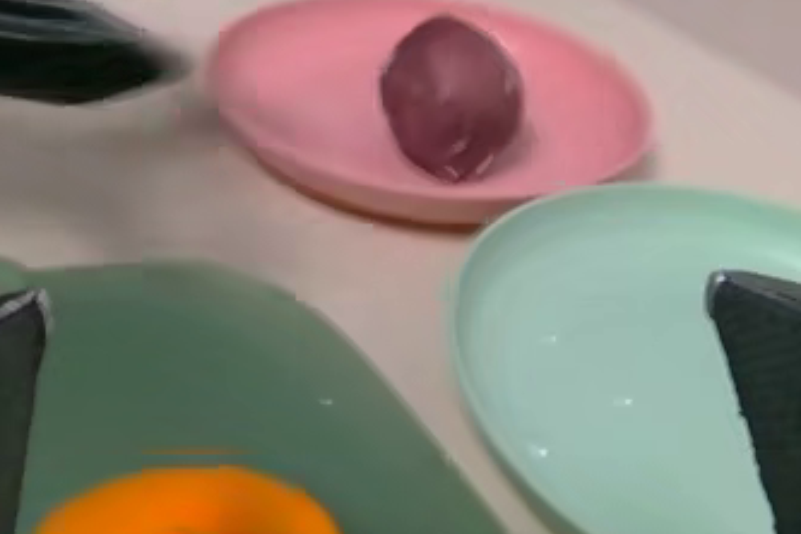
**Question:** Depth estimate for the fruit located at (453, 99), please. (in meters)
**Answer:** 0.372 m

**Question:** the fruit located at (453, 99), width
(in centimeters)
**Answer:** 5.9 cm

